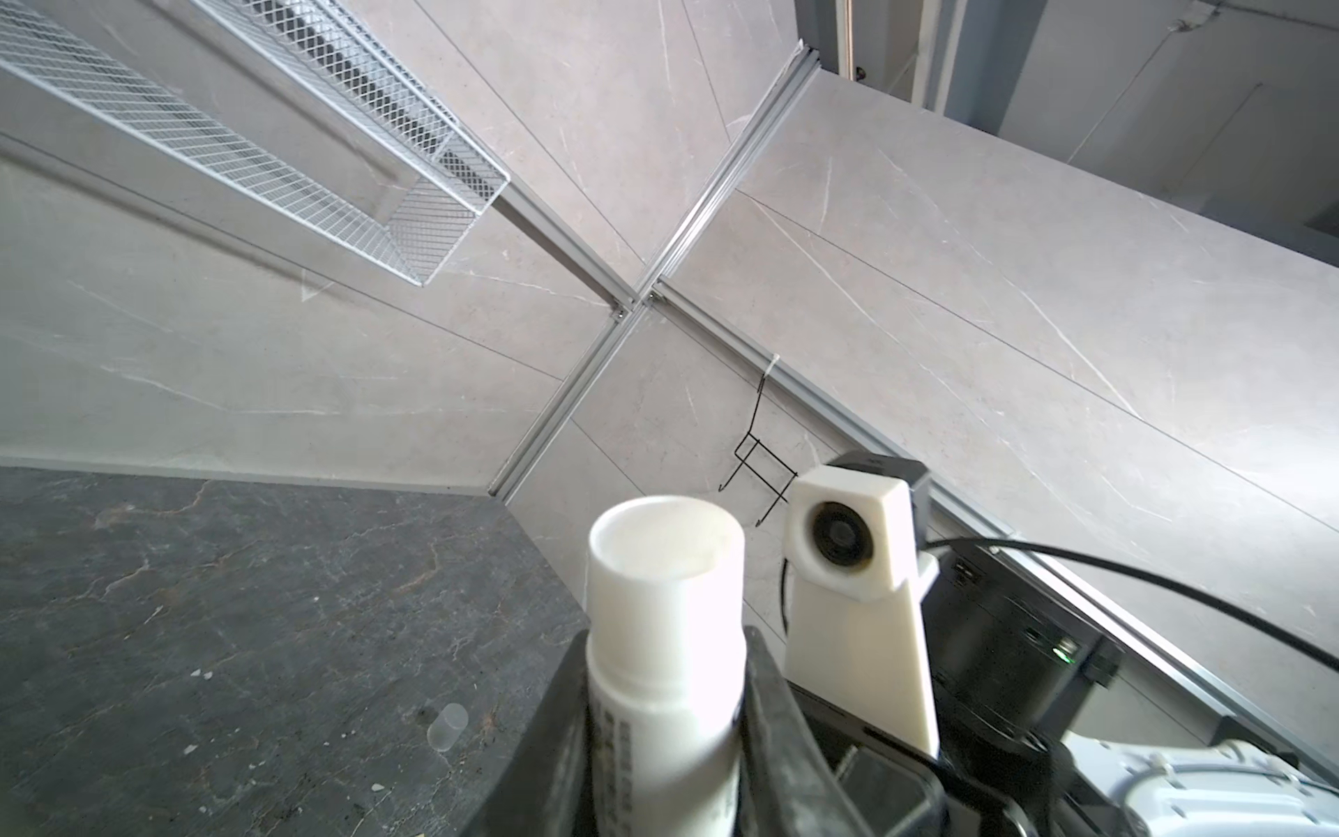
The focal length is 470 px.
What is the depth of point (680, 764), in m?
0.07
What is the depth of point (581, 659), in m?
0.08
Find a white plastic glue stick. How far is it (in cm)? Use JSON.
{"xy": [685, 629], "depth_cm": 6.3}
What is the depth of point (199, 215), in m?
0.39
